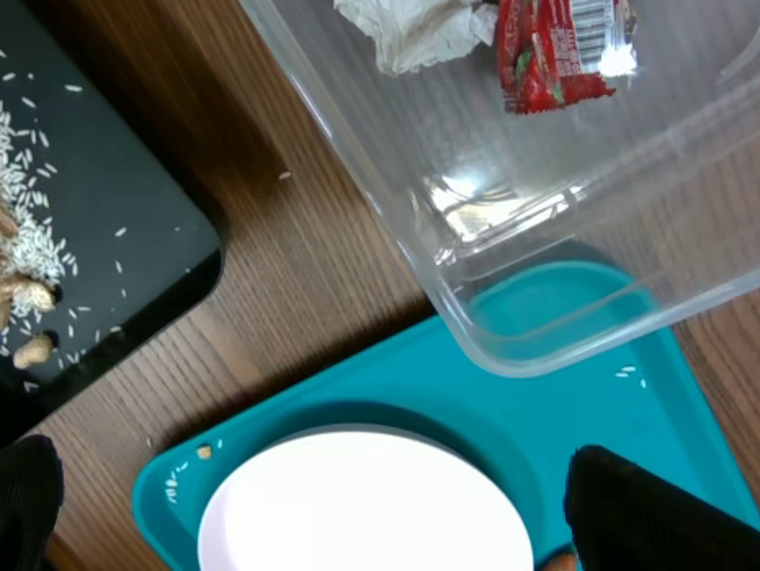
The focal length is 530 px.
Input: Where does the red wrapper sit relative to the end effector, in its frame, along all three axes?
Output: 9 centimeters to the right, 7 centimeters up, 15 centimeters forward
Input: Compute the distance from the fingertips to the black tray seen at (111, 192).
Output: around 20 centimeters
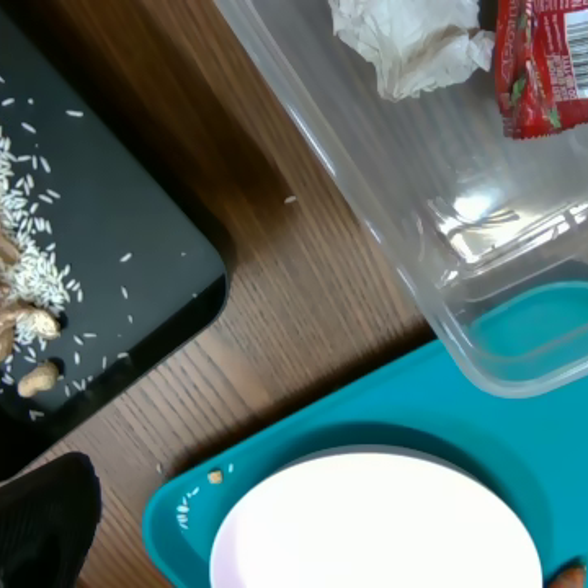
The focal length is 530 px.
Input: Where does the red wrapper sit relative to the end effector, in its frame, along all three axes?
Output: 8 centimeters to the right, 7 centimeters up, 15 centimeters forward
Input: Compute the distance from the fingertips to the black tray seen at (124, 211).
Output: around 21 centimeters
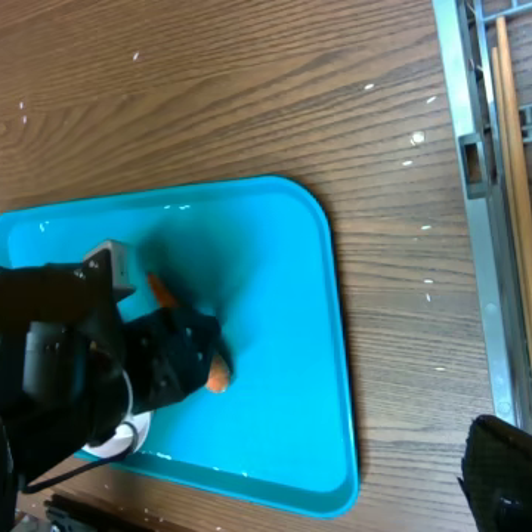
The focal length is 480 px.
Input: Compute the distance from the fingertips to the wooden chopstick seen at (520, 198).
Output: around 25 centimeters
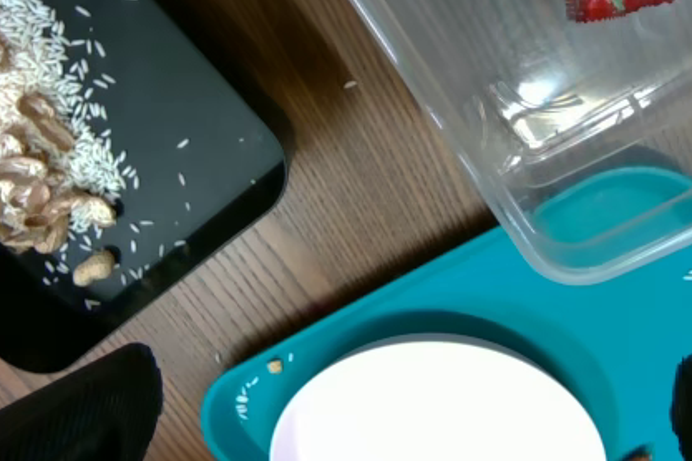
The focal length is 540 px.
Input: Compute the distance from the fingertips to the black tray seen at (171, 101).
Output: around 21 centimeters
